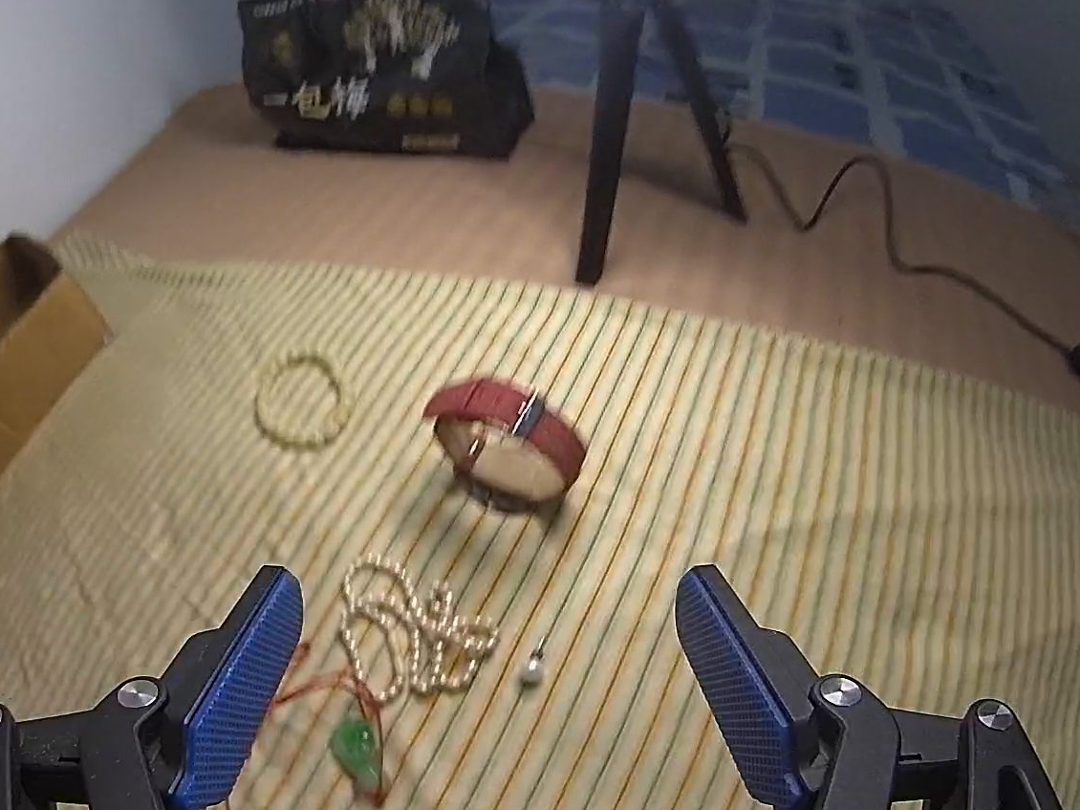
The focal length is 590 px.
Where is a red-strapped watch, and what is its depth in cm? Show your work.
Position in the image: (503, 459)
Opposite edges: (449, 386), (561, 494)
Apparent size = √((561 - 449)² + (494 - 386)²) = 156 px
Physical size ≈ 6.2 cm
Depth = focal length × physical size / apparent size = 590 × 6.2 / 156 = 23.4 cm
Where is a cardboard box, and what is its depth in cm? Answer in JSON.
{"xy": [25, 330], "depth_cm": 27.1}
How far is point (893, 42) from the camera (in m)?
0.582
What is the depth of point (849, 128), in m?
0.416
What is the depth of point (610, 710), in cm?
18.3
